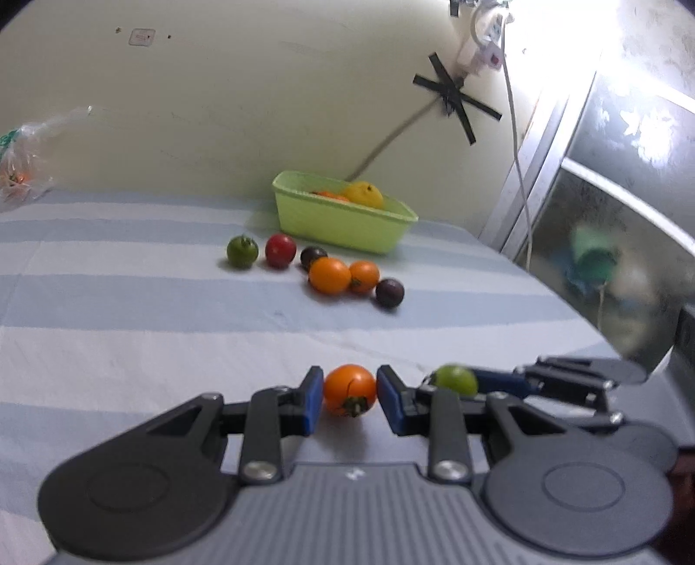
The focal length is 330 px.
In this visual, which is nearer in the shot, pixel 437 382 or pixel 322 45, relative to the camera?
pixel 437 382

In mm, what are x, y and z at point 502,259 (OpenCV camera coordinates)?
(283, -74, 569)

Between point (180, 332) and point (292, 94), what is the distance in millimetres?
372

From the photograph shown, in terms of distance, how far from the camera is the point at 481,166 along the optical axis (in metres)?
0.613

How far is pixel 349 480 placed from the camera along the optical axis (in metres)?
0.054

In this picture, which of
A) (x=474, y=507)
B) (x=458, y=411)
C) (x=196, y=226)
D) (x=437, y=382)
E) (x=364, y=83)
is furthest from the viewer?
(x=364, y=83)

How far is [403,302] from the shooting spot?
30.5 cm

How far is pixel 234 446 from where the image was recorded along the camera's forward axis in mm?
134

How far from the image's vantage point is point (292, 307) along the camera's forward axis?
0.244 metres

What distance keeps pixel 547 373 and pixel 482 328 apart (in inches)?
5.12

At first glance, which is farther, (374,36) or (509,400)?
(374,36)

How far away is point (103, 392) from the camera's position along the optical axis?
12.7 centimetres

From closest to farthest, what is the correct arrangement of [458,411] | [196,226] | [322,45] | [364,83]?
[458,411] → [196,226] → [322,45] → [364,83]

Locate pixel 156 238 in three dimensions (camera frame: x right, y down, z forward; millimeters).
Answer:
(-190, -58, 266)

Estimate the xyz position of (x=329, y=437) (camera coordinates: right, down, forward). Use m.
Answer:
(-0.013, 0.074, 0.160)

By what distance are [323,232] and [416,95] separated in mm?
320

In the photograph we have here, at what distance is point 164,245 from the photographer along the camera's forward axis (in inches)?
10.18

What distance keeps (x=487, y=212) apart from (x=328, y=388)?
0.692m

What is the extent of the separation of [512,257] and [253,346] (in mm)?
693

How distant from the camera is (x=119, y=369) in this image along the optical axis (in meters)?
0.143

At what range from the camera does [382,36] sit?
0.372 m

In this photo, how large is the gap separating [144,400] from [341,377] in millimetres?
104

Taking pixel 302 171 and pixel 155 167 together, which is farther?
pixel 302 171
